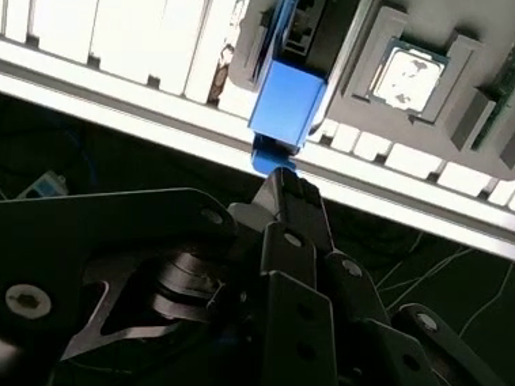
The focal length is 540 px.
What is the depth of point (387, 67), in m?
0.314
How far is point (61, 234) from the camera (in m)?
0.087
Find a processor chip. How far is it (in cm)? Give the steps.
Pixel: (409, 71)
Edge pixels: (392, 106), (420, 51)
Apparent size = √((420 − 392)² + (106 − 51)²) = 62 px
Real size ≈ 3.5 cm
Depth = focal length × real size ÷ apparent size = 540 × 3.5 ÷ 62 = 30.5 cm
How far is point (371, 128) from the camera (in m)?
0.347
